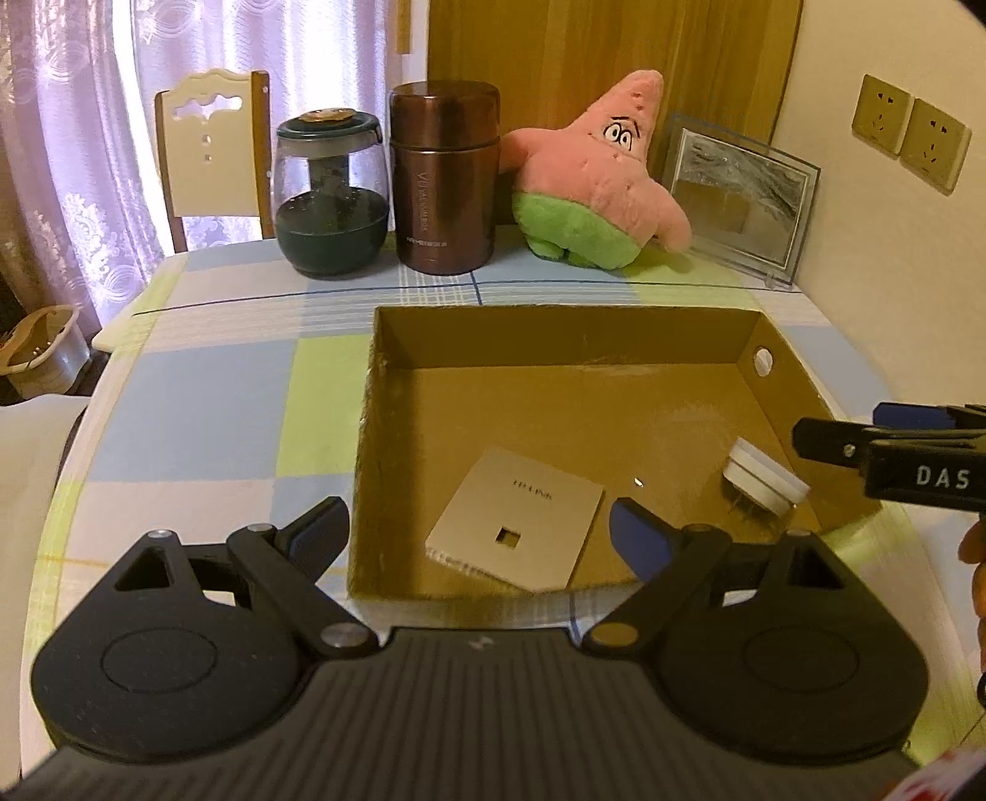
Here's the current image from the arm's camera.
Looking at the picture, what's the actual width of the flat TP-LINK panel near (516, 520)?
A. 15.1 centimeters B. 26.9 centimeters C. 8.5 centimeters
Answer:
C
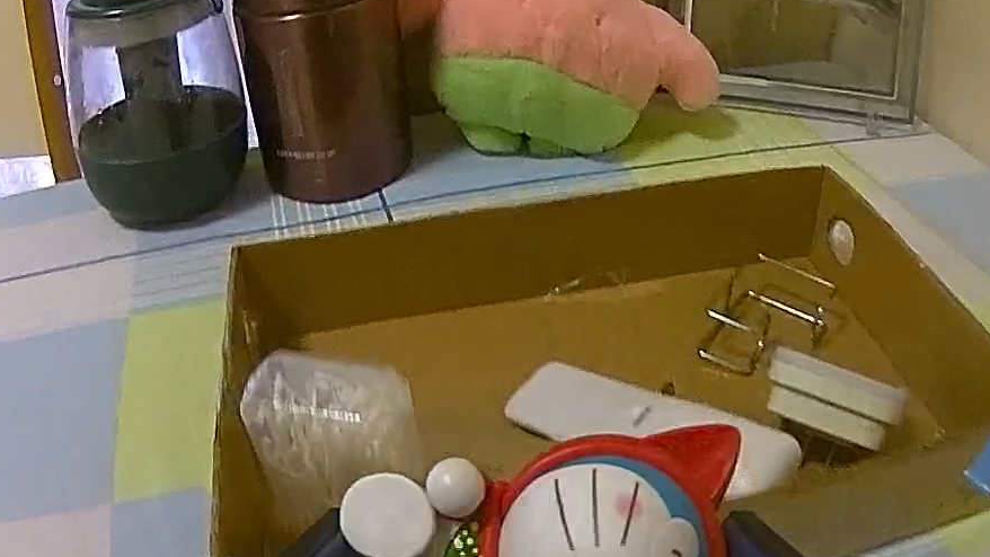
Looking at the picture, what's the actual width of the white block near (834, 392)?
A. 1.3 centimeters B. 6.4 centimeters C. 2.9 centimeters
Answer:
C
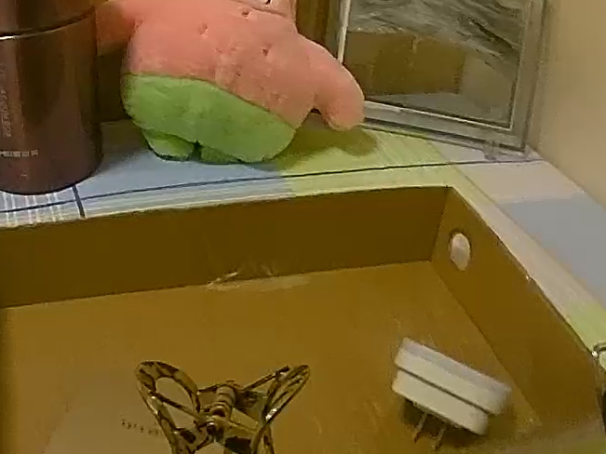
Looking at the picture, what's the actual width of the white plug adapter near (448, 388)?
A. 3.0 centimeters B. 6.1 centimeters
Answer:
A
